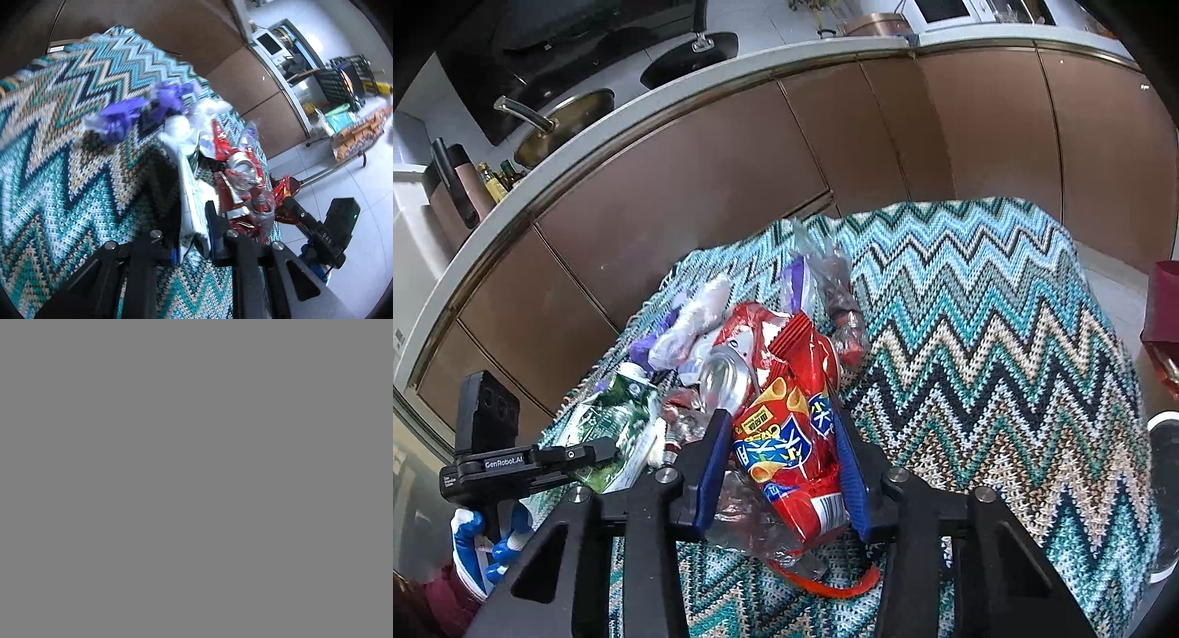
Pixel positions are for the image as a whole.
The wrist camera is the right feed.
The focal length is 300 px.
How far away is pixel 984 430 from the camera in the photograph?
5.37 inches

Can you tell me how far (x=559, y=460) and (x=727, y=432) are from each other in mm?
170

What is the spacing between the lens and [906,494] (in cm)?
6.8

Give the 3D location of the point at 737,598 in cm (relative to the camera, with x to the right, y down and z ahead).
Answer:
(-2.5, 14.8, 12.6)

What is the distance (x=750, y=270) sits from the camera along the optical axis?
39.6 centimetres

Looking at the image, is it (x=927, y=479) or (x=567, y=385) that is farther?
(x=567, y=385)

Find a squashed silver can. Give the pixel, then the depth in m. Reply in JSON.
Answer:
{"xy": [722, 373], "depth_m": 0.187}

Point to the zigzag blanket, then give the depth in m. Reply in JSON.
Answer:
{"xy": [1007, 344], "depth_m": 0.162}

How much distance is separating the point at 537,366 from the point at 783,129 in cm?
71.5

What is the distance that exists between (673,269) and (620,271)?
10.5 centimetres

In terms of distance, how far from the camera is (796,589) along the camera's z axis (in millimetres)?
121

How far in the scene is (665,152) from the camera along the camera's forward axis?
0.448 m

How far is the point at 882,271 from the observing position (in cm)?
27.6

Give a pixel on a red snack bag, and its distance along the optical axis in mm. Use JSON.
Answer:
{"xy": [792, 442], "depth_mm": 106}

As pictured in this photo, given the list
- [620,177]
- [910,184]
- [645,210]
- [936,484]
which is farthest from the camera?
[910,184]

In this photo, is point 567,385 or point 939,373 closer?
point 939,373

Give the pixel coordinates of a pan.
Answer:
[560, 123]

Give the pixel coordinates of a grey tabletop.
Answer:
[737, 64]

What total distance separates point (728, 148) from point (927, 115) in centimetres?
73.4

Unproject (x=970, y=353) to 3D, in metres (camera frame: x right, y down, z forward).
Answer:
(0.127, 0.008, 0.174)

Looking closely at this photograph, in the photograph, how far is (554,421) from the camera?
33.7 centimetres

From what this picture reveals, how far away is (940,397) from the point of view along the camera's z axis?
166mm
